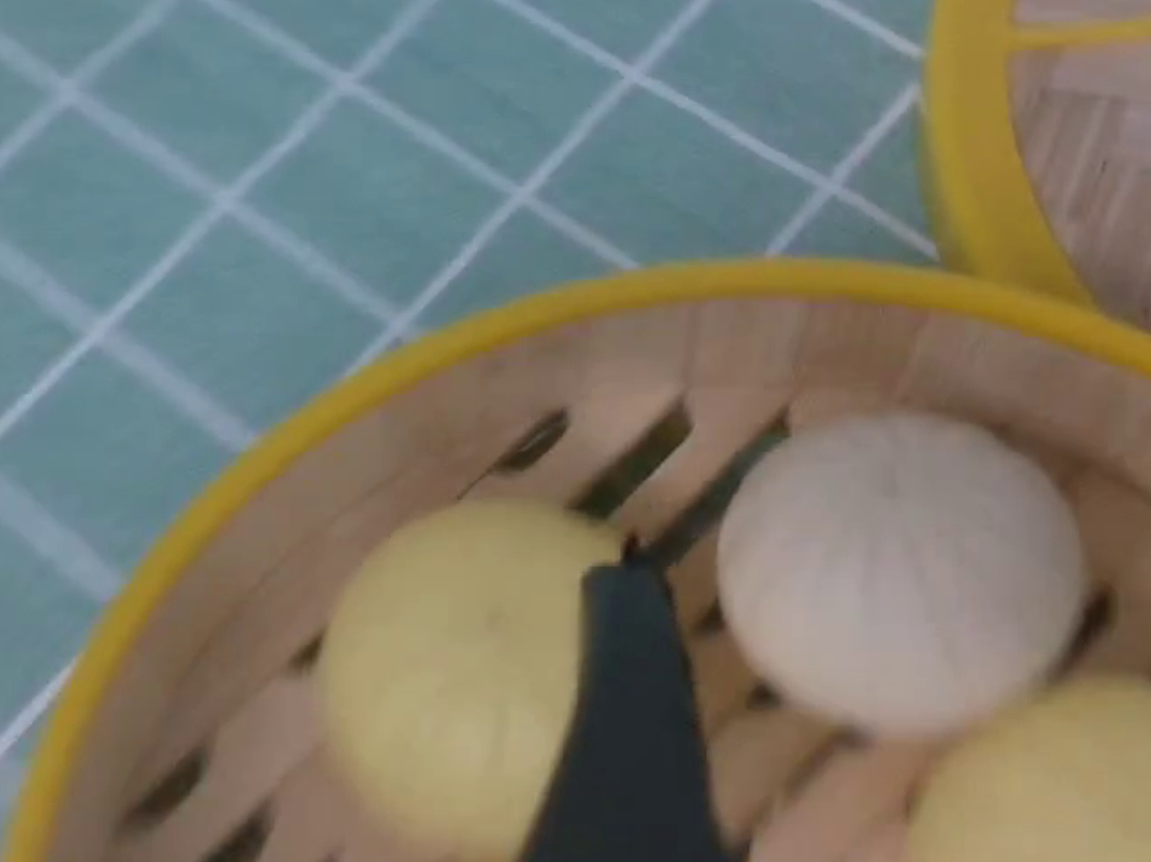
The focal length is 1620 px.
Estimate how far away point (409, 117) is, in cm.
40.9
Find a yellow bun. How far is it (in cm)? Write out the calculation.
Position in the image: (449, 656)
Opposite edges: (401, 834), (500, 501)
Size in the image = √((500 - 401)² + (834 - 501)²) = 347 px
True size ≈ 6.0 cm
Depth = focal length · true size / size in the image = 1620 · 6.0 / 347 = 28.0 cm
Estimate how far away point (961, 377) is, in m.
0.299
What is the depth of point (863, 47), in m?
0.388
